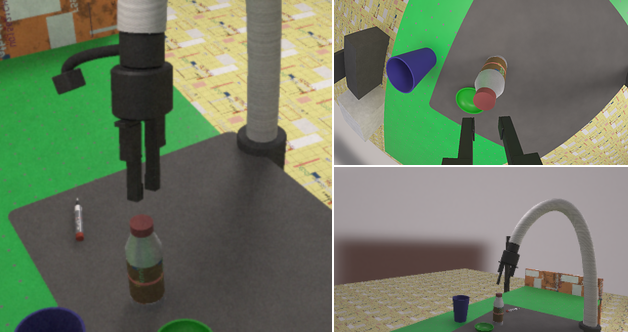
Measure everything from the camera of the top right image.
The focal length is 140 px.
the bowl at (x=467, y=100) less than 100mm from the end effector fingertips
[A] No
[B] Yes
A
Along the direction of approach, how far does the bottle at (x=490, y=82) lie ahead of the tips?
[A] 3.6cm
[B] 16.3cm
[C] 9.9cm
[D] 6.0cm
D
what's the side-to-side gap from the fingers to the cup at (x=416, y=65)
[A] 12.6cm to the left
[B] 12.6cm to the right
A
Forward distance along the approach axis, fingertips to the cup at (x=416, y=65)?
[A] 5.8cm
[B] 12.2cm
B
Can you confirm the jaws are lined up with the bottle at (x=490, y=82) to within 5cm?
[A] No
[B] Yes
B
